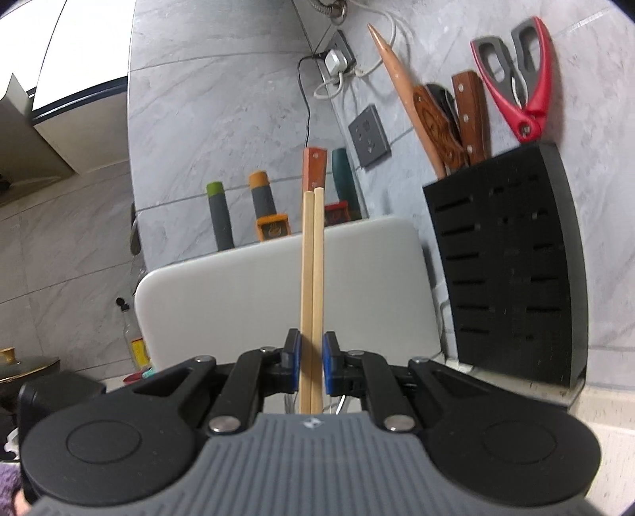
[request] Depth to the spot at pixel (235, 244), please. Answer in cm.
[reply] Around 46.2 centimetres
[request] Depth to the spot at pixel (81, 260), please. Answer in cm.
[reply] Around 78.0 centimetres
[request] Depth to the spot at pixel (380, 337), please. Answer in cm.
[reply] Around 37.0 centimetres
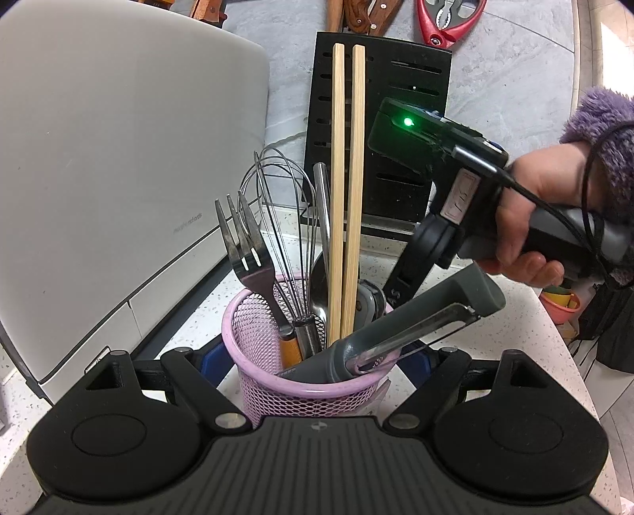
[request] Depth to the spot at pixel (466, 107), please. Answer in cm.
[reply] Around 32.2 centimetres
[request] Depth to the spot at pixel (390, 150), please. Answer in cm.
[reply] Around 16.3 centimetres
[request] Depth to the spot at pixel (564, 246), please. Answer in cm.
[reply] Around 14.3 centimetres
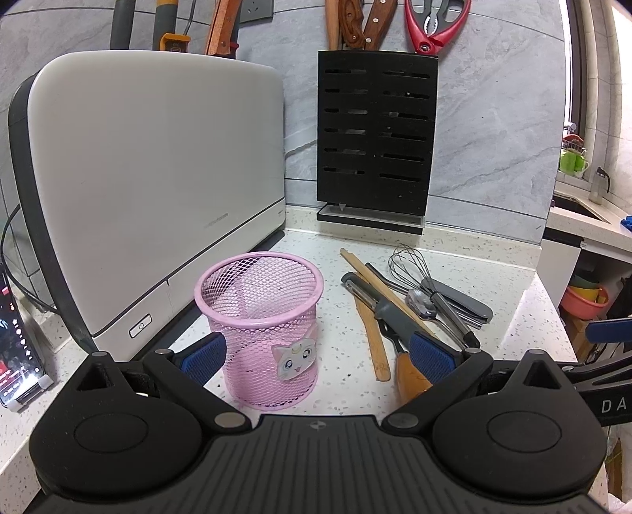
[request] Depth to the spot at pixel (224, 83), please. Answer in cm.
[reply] Around 27.0 centimetres
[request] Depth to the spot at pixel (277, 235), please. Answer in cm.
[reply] Around 49.2 centimetres
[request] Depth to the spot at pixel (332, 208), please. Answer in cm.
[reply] Around 46.0 centimetres
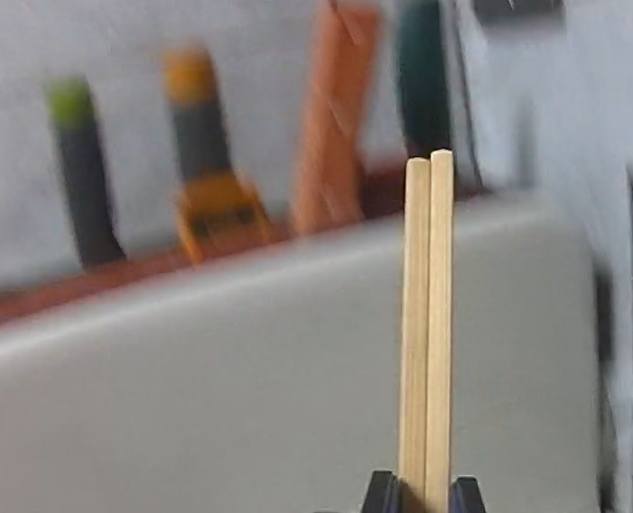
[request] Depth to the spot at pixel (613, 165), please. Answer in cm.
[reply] Around 34.9 centimetres
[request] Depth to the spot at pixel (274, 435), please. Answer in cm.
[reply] Around 31.0 centimetres
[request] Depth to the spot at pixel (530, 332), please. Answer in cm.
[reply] Around 35.0 centimetres
